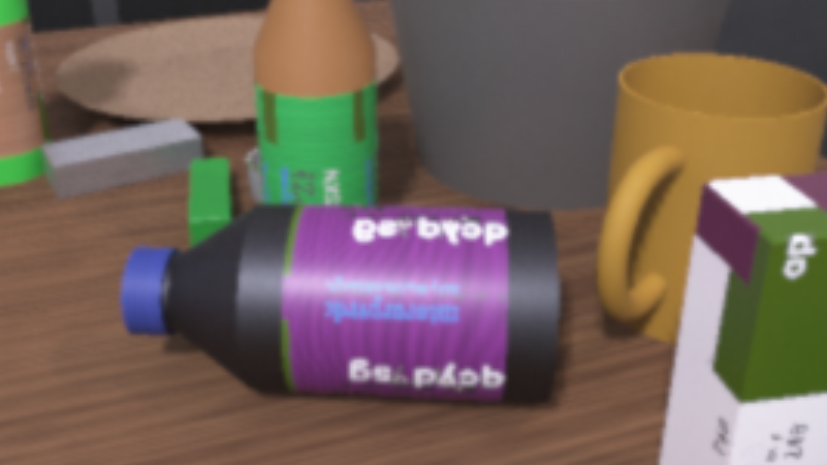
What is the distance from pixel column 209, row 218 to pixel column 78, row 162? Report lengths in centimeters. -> 9 cm
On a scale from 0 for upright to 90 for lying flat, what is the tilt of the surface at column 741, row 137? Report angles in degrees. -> 0 degrees
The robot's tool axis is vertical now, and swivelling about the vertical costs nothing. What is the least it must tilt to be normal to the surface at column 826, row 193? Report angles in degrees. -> 0 degrees
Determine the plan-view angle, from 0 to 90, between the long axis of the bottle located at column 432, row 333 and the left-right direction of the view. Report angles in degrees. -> 3 degrees
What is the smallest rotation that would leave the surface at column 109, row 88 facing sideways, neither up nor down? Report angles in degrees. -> 76 degrees
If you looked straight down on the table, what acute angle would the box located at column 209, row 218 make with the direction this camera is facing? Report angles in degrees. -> 12 degrees
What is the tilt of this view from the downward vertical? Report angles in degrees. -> 62 degrees
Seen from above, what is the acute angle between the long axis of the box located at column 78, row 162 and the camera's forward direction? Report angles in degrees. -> 58 degrees
